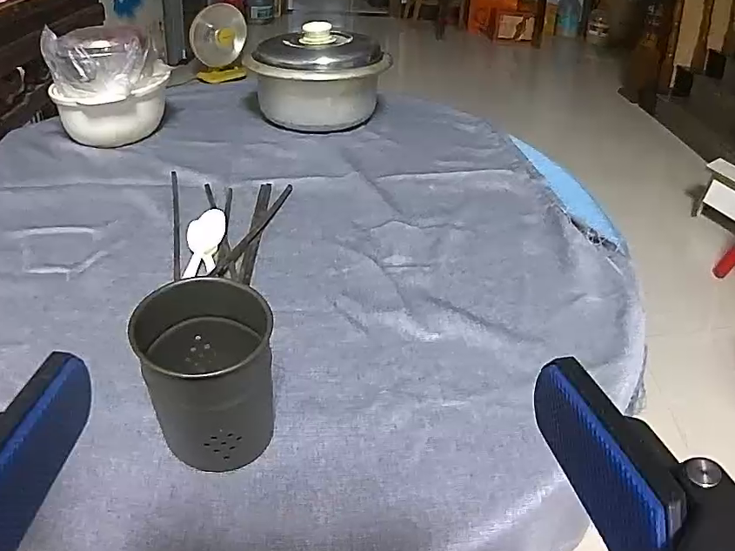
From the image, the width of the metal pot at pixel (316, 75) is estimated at 7.7 inches.
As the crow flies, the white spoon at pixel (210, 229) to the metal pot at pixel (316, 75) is 11.3 inches.
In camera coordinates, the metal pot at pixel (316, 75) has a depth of 27.7 inches.
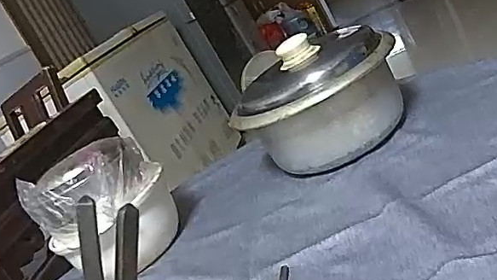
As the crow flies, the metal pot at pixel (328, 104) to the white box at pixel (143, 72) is 71.7 inches.
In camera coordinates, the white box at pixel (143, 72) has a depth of 86.6 inches.
